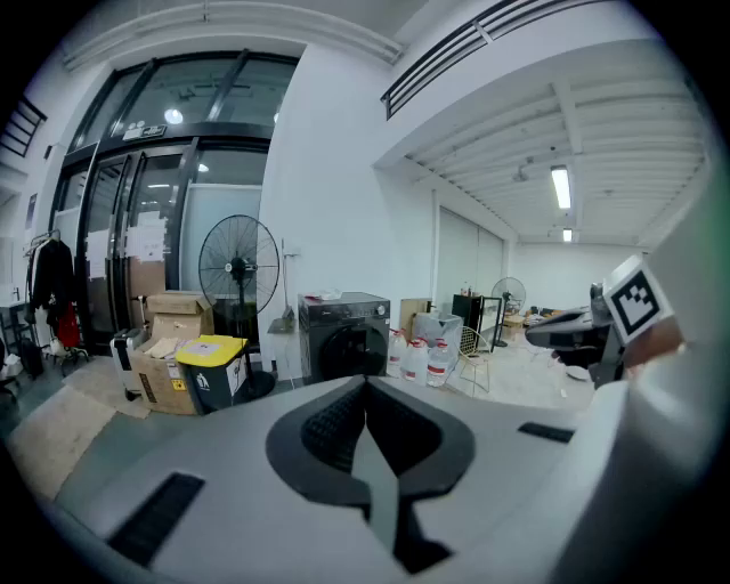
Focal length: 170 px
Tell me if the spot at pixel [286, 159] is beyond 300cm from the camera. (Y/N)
N
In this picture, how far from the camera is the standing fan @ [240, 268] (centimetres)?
~112.0cm
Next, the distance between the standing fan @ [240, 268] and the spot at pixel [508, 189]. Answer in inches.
~154.0in
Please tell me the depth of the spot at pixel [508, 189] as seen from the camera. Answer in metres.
~2.196m
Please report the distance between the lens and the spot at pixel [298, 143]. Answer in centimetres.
~142.2cm
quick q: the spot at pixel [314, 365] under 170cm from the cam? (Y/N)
Y
